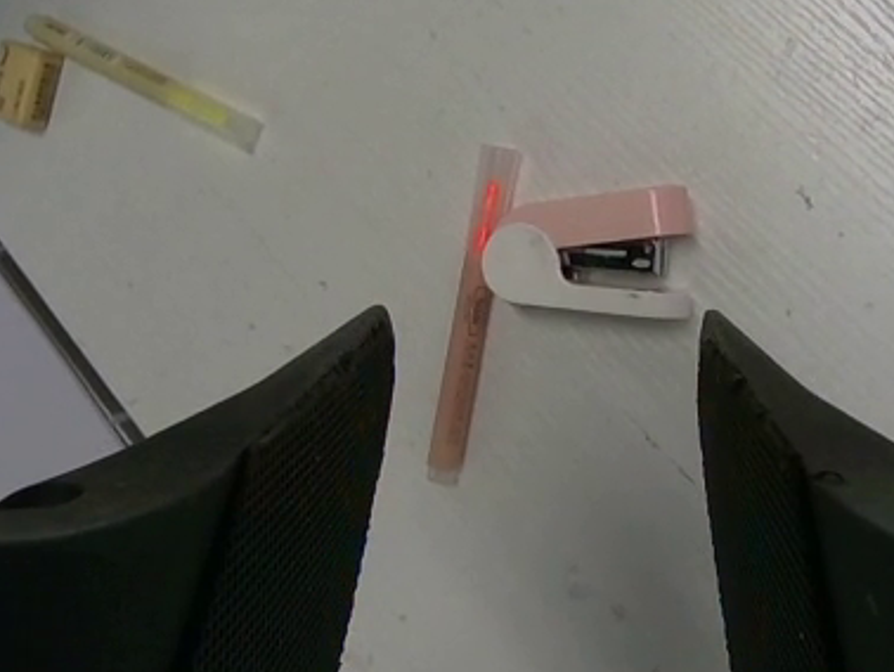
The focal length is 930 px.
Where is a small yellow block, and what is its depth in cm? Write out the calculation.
Pixel: (22, 95)
Edge pixels: (14, 127), (33, 48)
Size in the image = √((33 - 14)² + (127 - 48)²) = 81 px
True size ≈ 3.3 cm
Depth = focal length × true size / size in the image = 930 × 3.3 / 81 = 37.9 cm
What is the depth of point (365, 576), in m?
0.338
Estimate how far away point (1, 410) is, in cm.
38.7
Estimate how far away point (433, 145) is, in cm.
33.4
